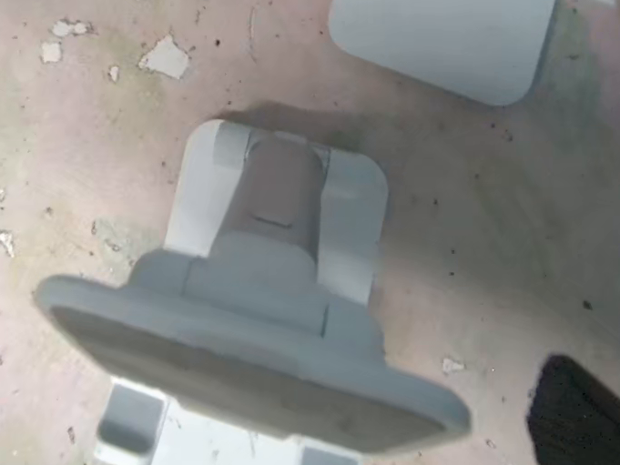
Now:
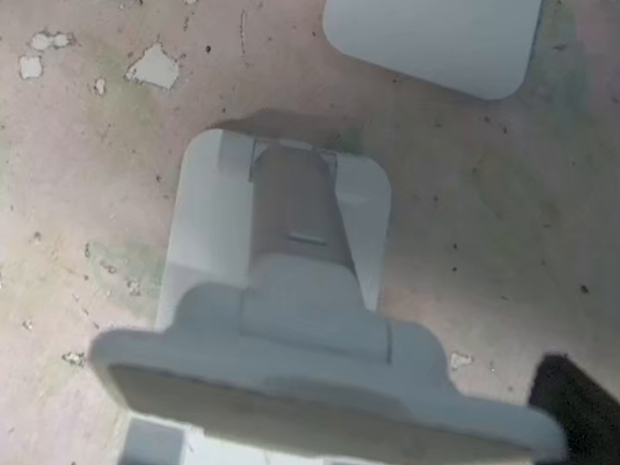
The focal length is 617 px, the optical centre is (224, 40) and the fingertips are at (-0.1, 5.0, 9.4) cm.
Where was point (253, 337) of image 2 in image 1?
[195, 300]
